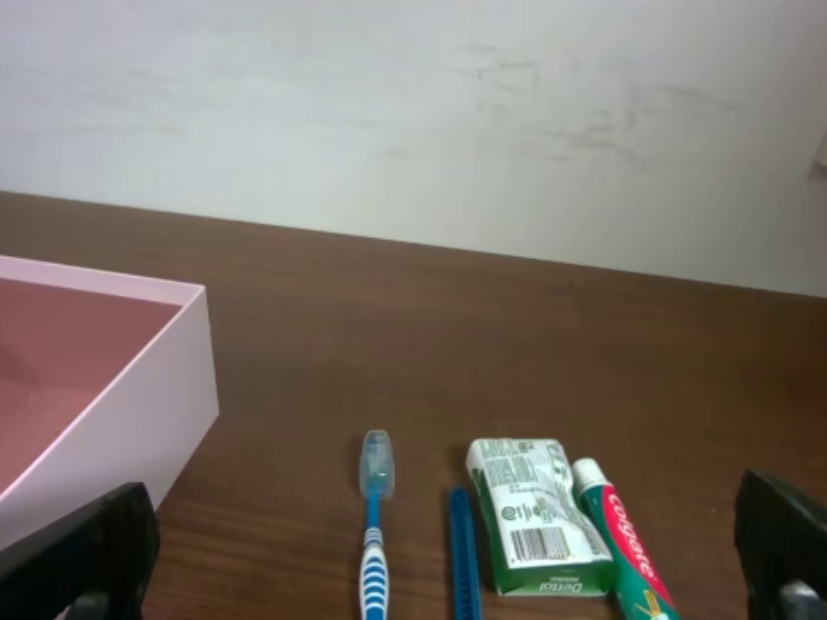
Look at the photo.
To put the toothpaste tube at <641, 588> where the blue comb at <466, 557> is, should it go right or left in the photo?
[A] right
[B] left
[B]
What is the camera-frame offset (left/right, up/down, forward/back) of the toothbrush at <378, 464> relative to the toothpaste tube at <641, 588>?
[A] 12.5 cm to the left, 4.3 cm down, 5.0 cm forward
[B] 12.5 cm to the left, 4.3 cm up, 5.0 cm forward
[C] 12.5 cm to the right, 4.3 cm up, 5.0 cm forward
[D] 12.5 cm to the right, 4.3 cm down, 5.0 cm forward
[B]
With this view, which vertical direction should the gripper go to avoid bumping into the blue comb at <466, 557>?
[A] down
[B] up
[B]
